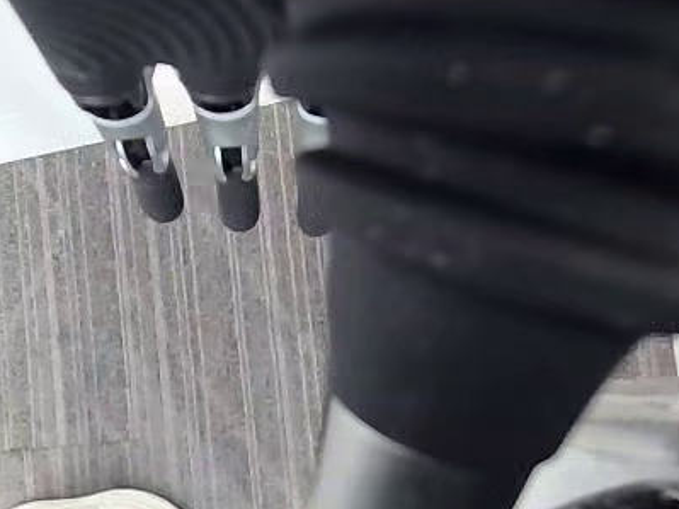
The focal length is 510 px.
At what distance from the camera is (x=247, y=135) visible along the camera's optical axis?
141 mm

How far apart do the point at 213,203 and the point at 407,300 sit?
1.833 ft

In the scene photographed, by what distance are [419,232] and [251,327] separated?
0.526 meters

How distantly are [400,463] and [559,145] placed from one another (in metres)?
0.045

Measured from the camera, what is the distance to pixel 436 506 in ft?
0.233

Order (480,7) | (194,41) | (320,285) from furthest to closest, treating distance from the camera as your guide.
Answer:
(320,285) > (194,41) > (480,7)

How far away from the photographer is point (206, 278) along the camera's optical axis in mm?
584

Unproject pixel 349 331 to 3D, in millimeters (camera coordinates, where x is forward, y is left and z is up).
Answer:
(69, -2, -10)

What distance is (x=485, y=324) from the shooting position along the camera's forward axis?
2.44 inches

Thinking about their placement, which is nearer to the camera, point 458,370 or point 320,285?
point 458,370

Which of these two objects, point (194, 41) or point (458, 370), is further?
point (194, 41)

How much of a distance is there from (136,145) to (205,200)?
1.560 feet

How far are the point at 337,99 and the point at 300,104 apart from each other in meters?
0.014

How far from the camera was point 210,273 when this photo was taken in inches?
23.00

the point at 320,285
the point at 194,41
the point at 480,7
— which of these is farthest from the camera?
the point at 320,285

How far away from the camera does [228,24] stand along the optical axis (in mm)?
81

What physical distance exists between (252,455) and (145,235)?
282 mm

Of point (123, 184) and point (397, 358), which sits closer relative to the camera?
point (397, 358)

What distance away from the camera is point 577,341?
0.062 meters

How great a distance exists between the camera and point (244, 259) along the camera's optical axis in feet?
1.907

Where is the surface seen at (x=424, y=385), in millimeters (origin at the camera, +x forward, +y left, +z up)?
(66, -11, -17)

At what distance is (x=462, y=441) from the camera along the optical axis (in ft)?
0.223

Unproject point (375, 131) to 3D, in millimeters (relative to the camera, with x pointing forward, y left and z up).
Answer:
(62, -4, 14)
